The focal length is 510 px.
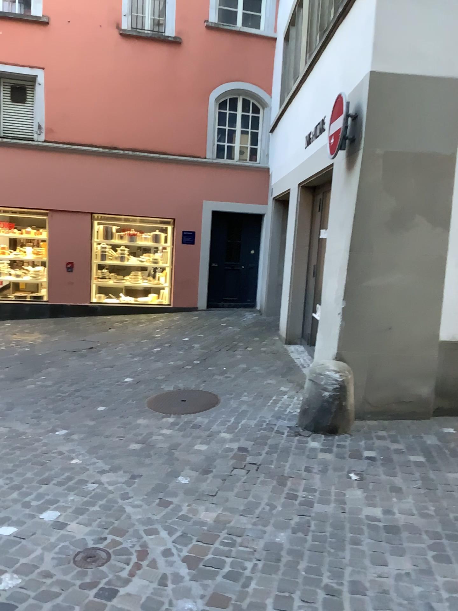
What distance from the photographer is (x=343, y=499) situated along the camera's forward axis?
3.06 meters

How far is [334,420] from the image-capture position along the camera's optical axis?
4.14 meters

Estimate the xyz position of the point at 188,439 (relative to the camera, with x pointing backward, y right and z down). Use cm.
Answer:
(-398, -31, 110)

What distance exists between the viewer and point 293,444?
3908 millimetres

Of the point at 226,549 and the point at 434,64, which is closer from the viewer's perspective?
the point at 226,549

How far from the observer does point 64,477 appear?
3.26m

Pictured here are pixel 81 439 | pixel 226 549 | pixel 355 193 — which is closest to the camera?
pixel 226 549

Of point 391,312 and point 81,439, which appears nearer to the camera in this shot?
point 81,439

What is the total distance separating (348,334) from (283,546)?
2.17m

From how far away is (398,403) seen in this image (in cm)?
443

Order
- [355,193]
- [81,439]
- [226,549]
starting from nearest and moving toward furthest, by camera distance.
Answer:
1. [226,549]
2. [81,439]
3. [355,193]

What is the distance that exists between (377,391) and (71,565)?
291 centimetres

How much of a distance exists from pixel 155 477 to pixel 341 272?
2.22 metres

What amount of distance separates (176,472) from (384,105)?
3292mm

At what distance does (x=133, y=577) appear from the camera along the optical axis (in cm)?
228

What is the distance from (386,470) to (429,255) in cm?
186

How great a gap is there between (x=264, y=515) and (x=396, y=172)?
293 centimetres

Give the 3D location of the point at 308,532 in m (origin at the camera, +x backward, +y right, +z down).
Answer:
(-2.68, 0.42, 1.23)

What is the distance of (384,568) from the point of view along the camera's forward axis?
7.80 feet

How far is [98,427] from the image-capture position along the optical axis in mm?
4188

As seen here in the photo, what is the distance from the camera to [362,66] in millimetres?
4266

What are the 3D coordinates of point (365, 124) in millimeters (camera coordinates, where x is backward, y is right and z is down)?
(-4230, 1137, -1449)
